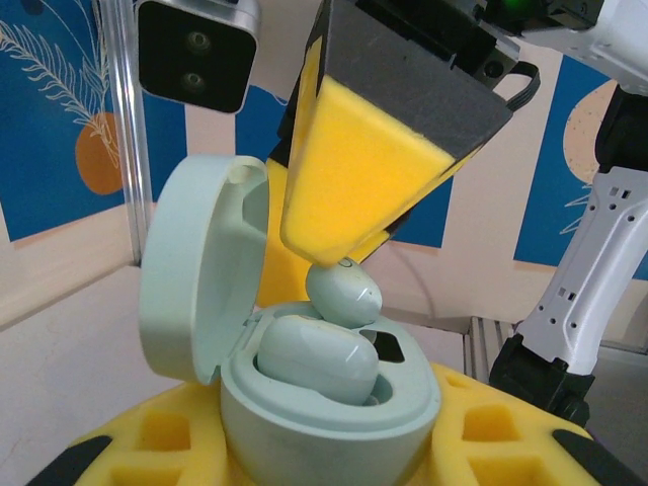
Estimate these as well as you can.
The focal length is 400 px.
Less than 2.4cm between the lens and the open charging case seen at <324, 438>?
no
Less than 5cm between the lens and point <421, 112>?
no
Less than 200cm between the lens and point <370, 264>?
yes
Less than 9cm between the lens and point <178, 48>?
no
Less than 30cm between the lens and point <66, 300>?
no
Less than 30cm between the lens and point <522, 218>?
no
